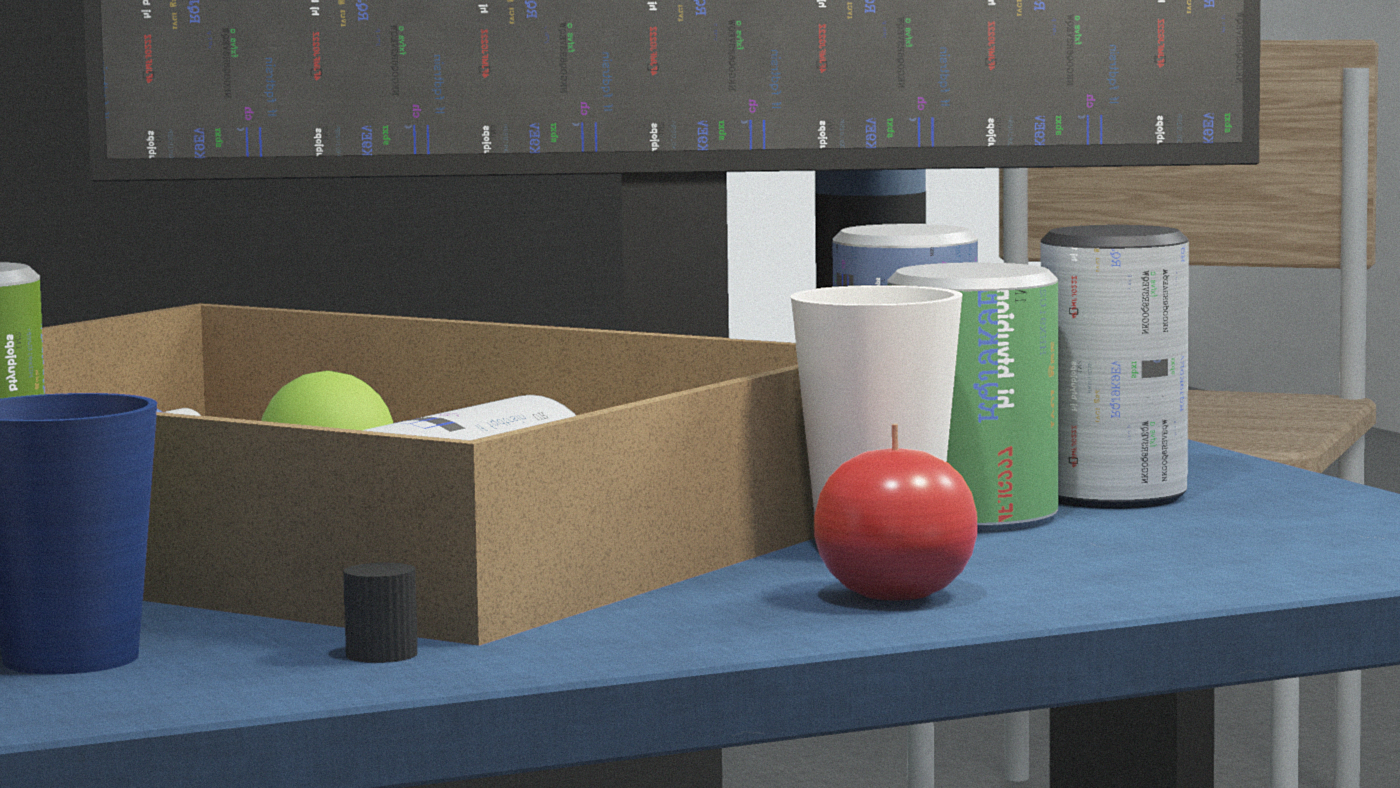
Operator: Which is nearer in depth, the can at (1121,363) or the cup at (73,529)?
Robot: cup
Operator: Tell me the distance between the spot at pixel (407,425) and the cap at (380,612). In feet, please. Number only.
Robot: 0.4
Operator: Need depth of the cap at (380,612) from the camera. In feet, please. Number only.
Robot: 3.8
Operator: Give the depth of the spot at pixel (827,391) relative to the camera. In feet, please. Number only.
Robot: 4.3
